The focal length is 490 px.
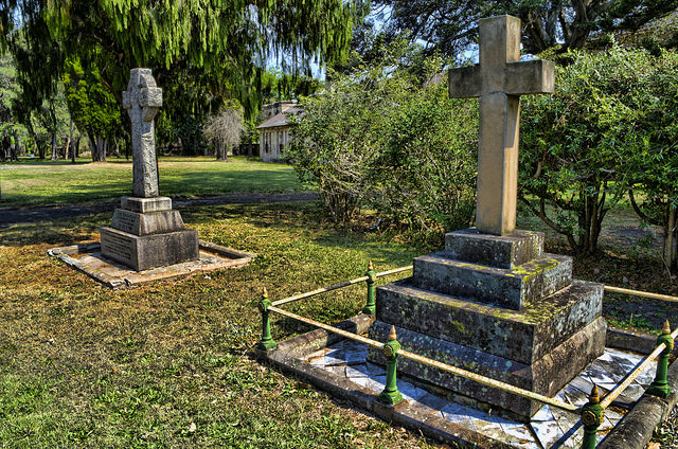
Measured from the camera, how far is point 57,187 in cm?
2355

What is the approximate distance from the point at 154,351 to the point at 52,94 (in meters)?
10.4

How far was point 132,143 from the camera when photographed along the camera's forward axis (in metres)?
9.06

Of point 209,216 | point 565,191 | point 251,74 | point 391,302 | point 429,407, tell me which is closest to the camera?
point 429,407

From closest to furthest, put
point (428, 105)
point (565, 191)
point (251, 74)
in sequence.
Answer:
point (565, 191) → point (428, 105) → point (251, 74)

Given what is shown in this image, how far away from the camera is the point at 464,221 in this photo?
10008mm

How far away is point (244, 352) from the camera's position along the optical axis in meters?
5.21

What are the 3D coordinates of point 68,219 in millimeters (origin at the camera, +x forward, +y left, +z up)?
(14305, 7930, 140)

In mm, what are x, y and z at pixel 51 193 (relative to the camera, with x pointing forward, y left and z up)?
(21062, 12408, 1348)

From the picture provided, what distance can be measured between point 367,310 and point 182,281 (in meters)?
3.44

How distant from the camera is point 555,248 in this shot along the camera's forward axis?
388 inches

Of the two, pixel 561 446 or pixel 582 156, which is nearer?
pixel 561 446

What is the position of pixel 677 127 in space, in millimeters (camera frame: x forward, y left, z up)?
(6695, -4642, 1329)

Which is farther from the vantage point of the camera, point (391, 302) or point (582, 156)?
point (582, 156)

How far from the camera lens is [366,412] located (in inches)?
159

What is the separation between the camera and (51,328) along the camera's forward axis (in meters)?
5.86

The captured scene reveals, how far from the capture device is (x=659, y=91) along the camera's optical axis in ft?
23.8

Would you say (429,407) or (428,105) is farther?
(428,105)

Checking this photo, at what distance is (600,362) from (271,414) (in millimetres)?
3319

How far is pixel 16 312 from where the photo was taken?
6.43 metres

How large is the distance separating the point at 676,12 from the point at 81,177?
30.9 meters

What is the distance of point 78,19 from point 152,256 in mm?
5809

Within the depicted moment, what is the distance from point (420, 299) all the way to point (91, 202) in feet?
56.0
